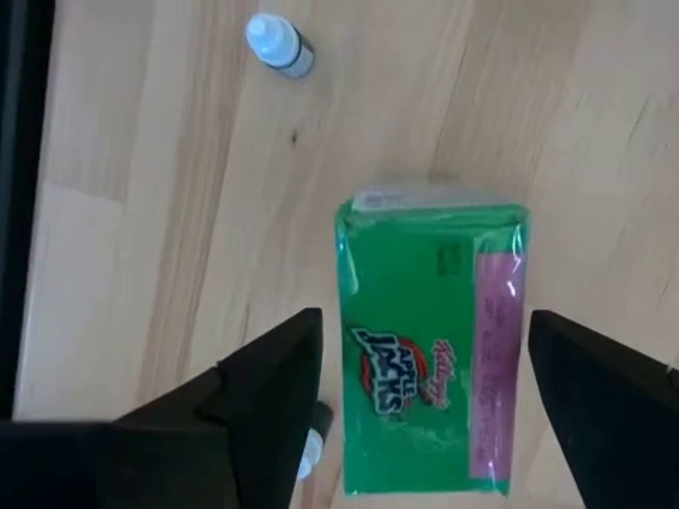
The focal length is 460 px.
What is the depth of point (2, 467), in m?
0.034
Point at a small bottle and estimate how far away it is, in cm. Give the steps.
Pixel: (282, 48)
Opposite edges: (263, 62), (295, 30)
Size in pixels = √((295 − 263)² + (62 − 30)²) = 45 px
Physical size ≈ 1.8 cm
Distance = focal length × physical size ÷ size in pixels = 460 × 1.8 ÷ 45 = 18.4 cm
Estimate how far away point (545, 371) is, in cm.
9.7
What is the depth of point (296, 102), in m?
0.212
